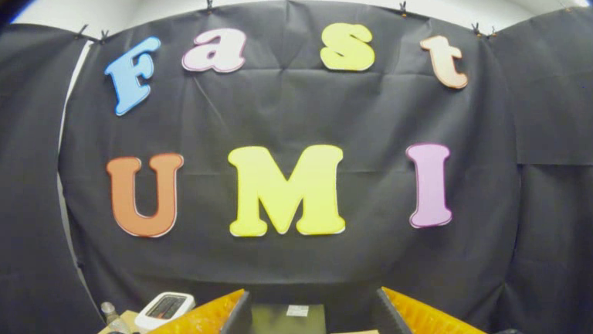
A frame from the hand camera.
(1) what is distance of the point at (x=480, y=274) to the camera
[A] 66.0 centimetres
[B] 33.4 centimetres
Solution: [A]
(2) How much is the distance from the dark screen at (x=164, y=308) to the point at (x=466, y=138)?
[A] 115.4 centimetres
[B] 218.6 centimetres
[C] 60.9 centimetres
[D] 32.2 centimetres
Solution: [A]
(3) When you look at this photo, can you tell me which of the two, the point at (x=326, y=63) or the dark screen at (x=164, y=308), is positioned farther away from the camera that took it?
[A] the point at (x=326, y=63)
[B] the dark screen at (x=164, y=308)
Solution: [A]
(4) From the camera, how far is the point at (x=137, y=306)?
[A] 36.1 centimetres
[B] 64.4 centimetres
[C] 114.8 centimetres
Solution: [B]
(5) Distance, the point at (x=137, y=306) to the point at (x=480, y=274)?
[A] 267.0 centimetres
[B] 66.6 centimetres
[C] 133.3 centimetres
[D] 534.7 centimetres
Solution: [C]
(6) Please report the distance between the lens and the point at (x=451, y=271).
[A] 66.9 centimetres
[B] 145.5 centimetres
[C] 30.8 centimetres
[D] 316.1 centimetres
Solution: [A]
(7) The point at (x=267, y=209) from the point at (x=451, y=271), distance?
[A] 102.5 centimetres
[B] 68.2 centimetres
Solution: [B]
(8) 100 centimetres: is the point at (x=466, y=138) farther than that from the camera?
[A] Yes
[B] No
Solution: [B]
